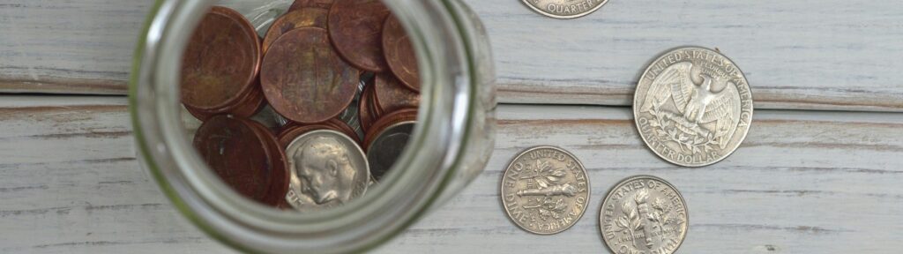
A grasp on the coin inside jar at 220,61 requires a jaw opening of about 18mm.
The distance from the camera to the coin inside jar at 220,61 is 250mm.
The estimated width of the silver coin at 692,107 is 24mm.
